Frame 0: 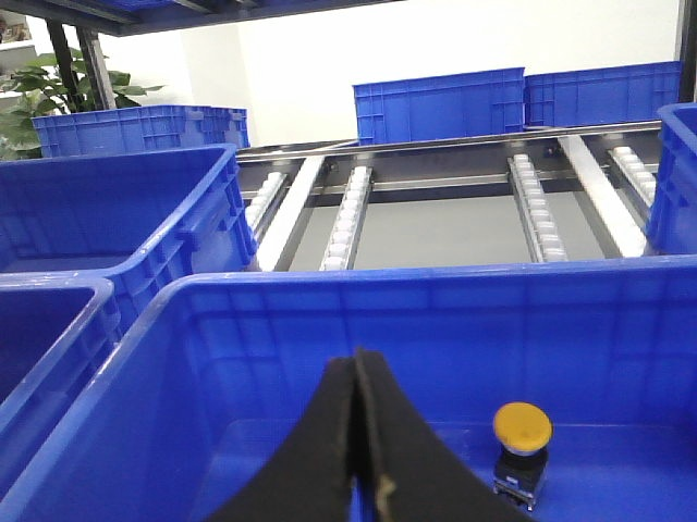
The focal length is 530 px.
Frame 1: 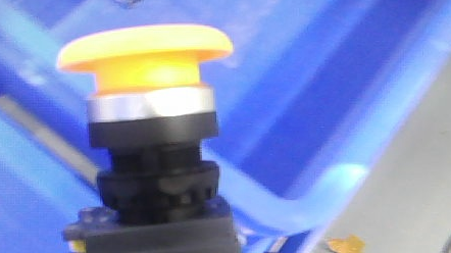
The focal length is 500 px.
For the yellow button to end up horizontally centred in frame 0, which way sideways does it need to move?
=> left
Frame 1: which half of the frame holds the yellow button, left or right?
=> left
